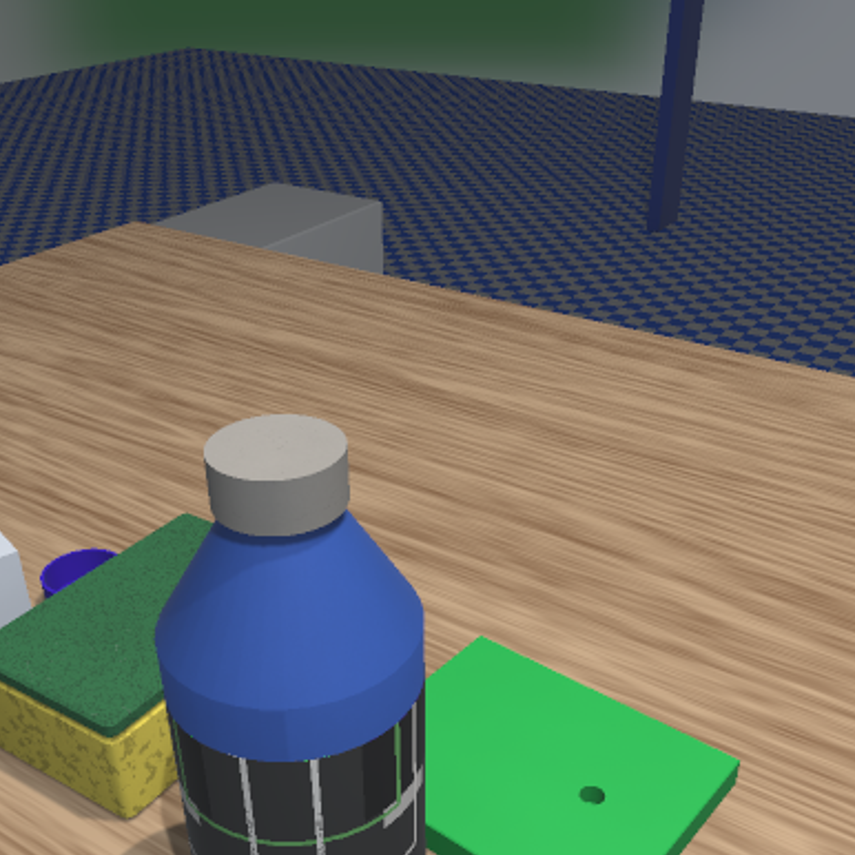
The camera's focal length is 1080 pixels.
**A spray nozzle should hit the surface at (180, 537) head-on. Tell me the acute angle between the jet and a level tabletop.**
90°

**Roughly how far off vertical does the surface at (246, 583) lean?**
32°

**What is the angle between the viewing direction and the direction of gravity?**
63°

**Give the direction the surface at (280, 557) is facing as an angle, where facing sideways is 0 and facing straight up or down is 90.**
32°

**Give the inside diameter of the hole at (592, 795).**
0.3 inches

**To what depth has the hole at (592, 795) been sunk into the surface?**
0.3 inches

